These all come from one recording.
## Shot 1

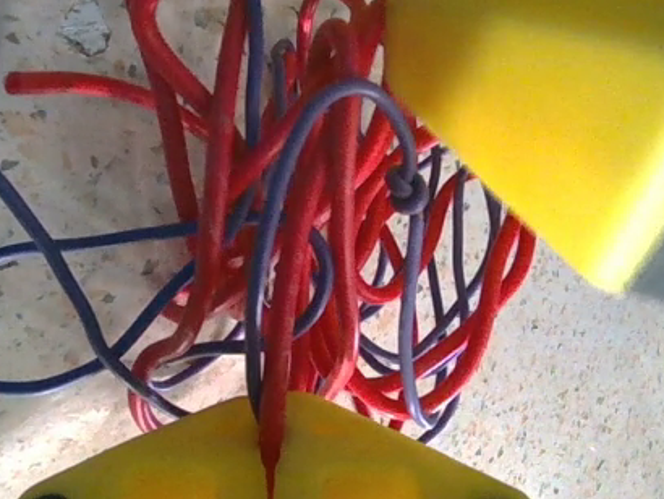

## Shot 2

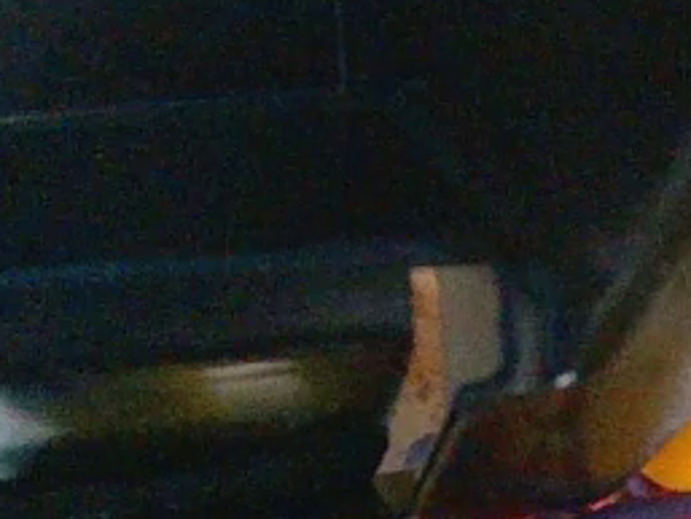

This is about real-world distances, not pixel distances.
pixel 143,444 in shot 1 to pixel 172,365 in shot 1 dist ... 1.5 inches.
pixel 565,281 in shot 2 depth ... 1.8 inches.
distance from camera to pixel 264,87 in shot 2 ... 3.4 inches.
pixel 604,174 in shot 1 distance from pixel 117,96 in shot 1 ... 2.8 inches.
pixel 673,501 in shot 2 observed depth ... 2.6 inches.
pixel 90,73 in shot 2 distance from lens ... 3.3 inches.
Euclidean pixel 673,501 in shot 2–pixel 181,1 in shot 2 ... 2.1 inches.
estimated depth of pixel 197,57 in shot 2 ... 3.4 inches.
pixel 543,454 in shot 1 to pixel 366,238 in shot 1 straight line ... 5.9 inches.
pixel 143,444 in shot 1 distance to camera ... 2.9 inches.
